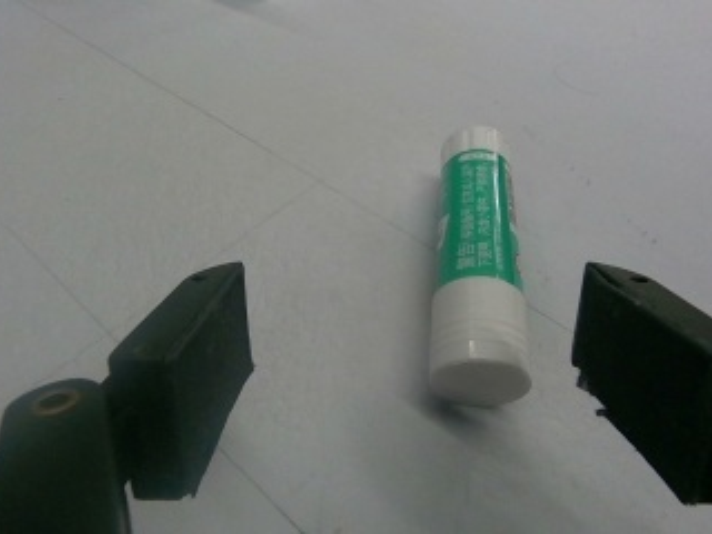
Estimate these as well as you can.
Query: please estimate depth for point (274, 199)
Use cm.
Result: 18.6
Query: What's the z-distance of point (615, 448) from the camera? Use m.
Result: 0.128
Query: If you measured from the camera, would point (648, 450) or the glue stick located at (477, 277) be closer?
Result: point (648, 450)
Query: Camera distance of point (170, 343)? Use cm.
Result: 6.9
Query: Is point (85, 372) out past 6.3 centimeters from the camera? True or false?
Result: true
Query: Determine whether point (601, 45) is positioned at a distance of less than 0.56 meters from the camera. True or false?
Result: true
